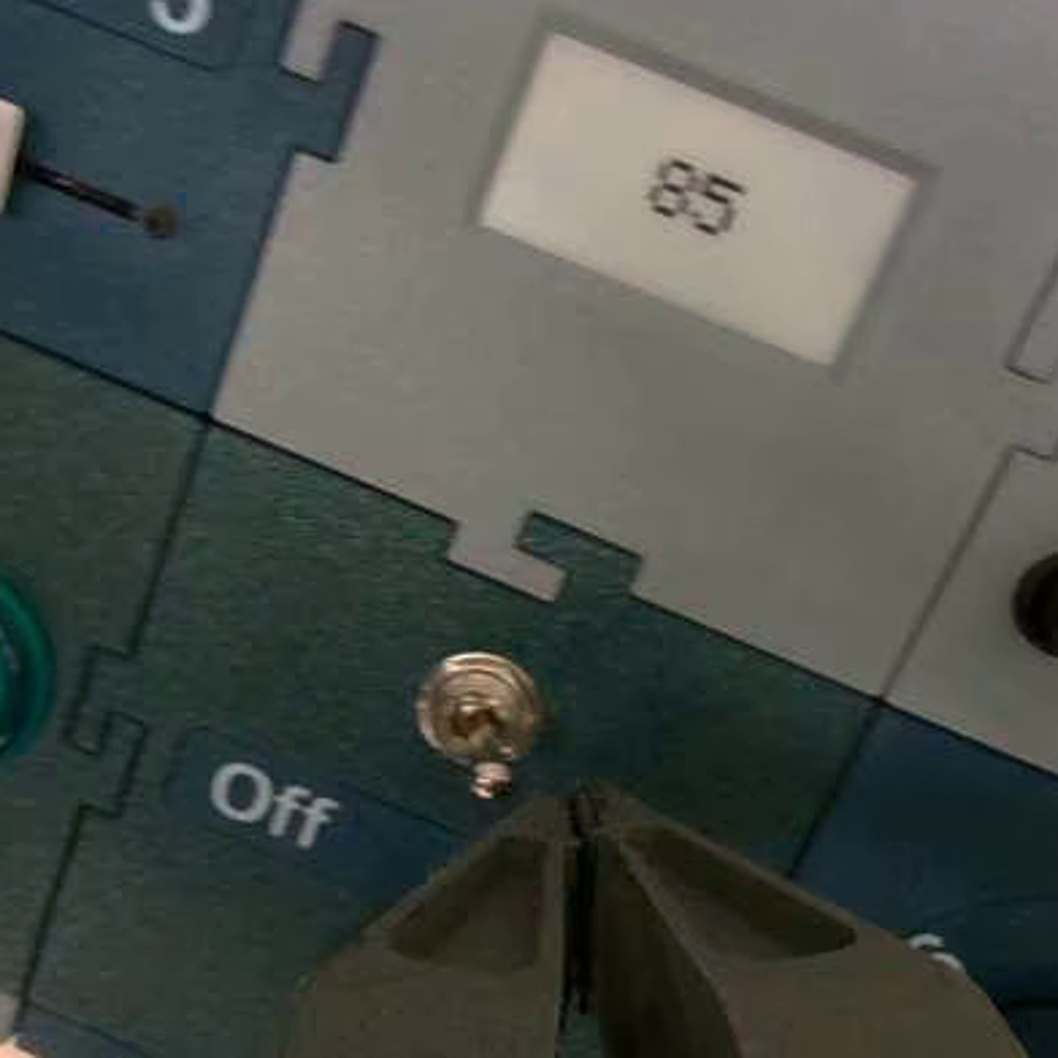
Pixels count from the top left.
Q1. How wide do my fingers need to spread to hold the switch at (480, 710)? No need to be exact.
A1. ~0.02 meters.

